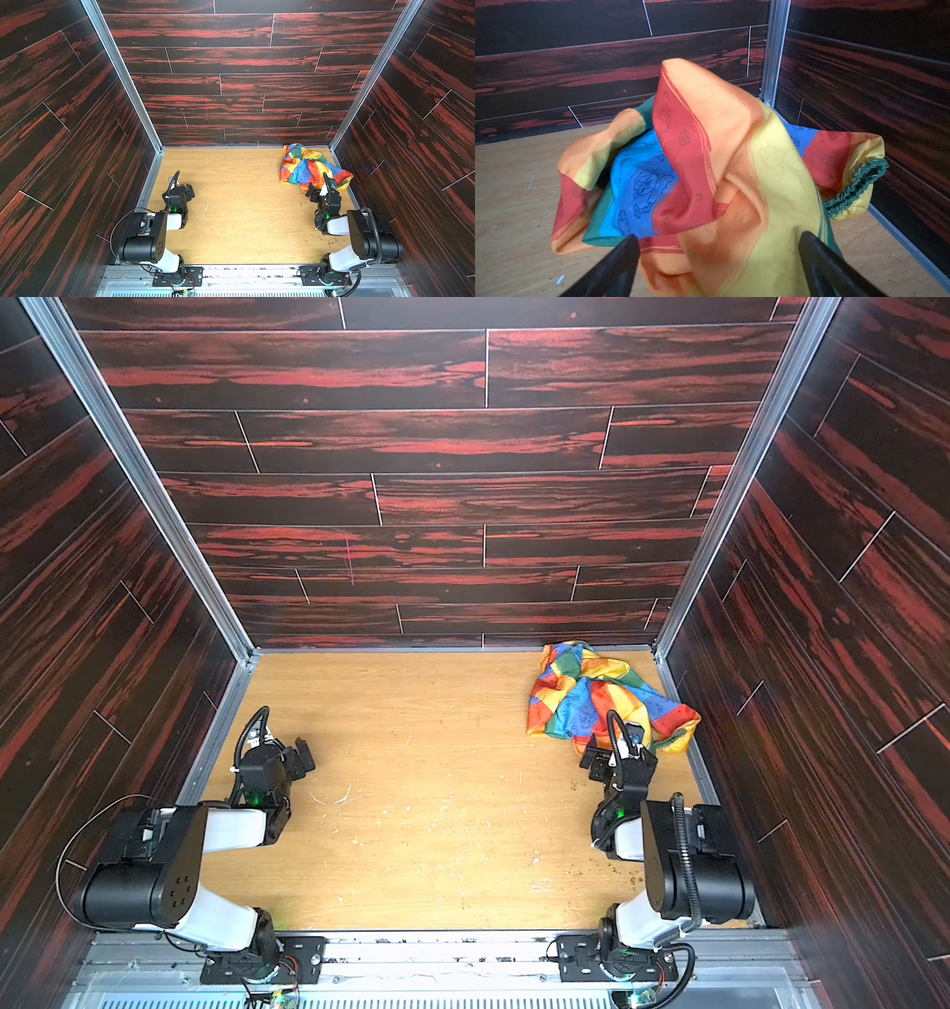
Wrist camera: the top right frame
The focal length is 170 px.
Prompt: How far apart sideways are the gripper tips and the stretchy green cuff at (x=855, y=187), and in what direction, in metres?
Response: It's 0.138 m to the right.

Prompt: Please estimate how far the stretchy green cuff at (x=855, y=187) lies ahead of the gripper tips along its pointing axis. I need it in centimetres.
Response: 6.5 cm or so.

